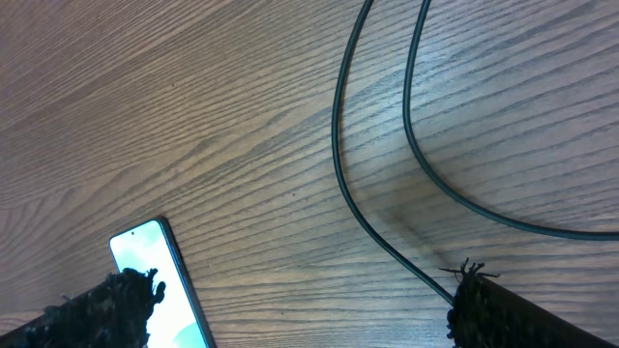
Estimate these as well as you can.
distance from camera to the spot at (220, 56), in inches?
Looks like 10.1 in.

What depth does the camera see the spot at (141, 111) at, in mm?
Approximately 289 mm.

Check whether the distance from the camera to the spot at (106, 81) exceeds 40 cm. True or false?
false

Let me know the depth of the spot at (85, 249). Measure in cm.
Approximately 33.3 cm.

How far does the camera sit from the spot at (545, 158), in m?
Depth: 0.188 m.

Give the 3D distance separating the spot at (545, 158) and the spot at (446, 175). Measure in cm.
About 5.6 cm, straight-line.

